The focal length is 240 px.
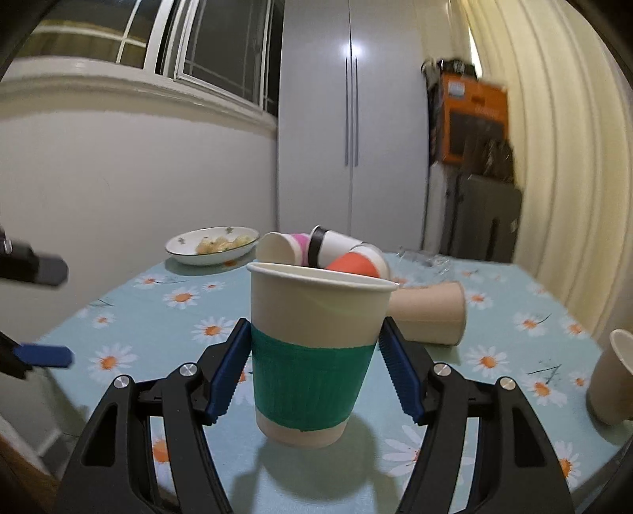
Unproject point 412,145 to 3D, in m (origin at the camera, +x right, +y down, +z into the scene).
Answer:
(0.631, -0.745, 1.328)

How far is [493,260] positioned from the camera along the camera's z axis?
97.0 centimetres

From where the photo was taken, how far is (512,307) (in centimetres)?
28.0

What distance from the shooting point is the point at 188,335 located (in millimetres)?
240

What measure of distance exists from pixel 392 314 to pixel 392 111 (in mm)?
1524

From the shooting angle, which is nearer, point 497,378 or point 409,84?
point 497,378

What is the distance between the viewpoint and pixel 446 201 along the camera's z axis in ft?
3.795

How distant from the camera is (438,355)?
214mm

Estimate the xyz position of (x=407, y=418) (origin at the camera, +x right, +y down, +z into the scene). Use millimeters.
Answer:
(72, 120, 148)

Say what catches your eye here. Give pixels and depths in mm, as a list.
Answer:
- table (118, 316): 252 mm
- green-banded cup (314, 355): 88 mm

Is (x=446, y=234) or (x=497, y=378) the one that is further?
(x=446, y=234)

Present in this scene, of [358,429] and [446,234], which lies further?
[446,234]

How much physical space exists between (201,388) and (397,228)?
5.286 feet

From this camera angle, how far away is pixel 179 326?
0.253 m

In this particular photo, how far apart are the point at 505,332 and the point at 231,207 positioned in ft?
3.909

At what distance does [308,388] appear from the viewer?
0.301ft

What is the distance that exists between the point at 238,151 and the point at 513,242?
149.1cm

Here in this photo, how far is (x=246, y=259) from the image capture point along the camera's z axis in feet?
1.515
